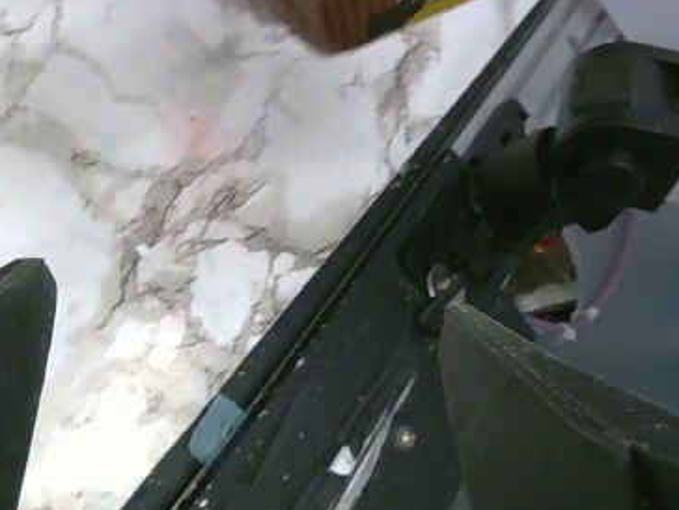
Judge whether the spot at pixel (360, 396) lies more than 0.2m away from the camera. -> yep
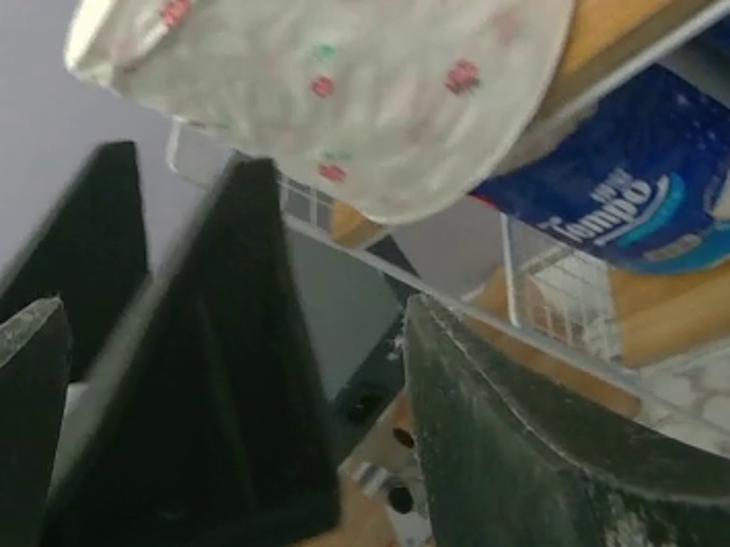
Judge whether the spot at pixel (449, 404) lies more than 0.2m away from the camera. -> nope
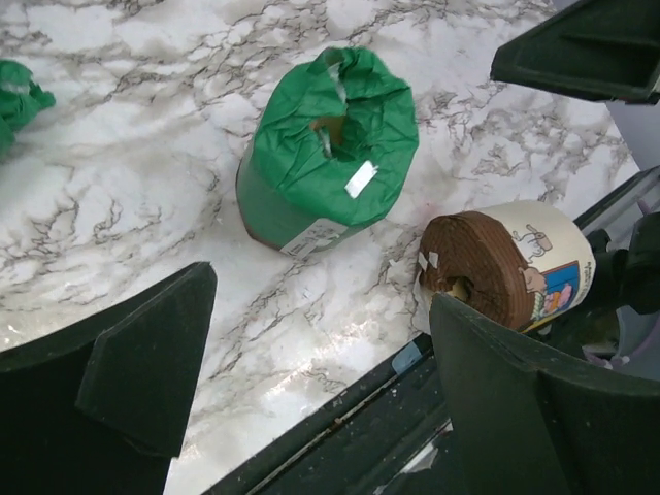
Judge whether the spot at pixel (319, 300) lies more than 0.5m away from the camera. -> nope
